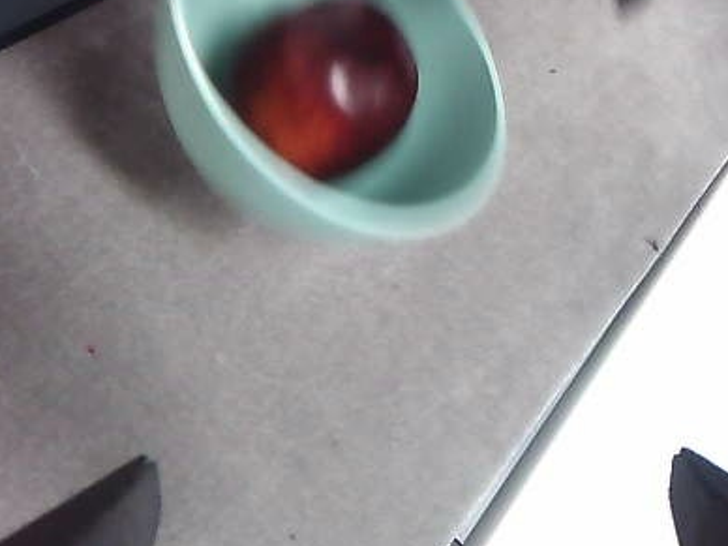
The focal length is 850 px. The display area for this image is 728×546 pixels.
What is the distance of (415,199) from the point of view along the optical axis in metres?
0.311

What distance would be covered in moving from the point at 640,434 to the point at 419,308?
0.121m

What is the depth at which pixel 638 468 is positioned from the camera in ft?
1.242

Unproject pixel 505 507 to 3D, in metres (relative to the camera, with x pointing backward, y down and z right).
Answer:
(-0.347, 0.096, 0.058)

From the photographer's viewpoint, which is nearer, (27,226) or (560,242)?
(27,226)

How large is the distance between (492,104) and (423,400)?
123 millimetres

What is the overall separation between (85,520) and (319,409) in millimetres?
230

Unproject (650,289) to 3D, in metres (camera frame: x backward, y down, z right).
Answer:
(-0.420, 0.009, 0.144)

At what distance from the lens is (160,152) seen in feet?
1.125

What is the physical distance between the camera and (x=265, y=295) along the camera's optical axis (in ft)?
1.112

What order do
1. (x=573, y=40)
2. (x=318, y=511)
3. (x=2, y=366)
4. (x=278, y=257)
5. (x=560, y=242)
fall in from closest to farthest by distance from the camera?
(x=2, y=366), (x=318, y=511), (x=278, y=257), (x=560, y=242), (x=573, y=40)

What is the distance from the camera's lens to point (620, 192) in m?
0.438

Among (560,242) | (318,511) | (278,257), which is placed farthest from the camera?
(560,242)

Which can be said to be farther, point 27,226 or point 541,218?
point 541,218

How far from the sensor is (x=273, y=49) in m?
0.296

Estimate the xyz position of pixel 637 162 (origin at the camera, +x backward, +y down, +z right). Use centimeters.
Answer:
(-45.0, -6.0, 14.7)

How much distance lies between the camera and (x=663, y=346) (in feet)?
1.345

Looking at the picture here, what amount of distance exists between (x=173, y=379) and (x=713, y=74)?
37.5 centimetres

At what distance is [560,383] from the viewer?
1.246 ft

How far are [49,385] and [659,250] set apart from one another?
0.975 feet

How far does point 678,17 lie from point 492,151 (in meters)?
0.254

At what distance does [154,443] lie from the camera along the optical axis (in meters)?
0.303
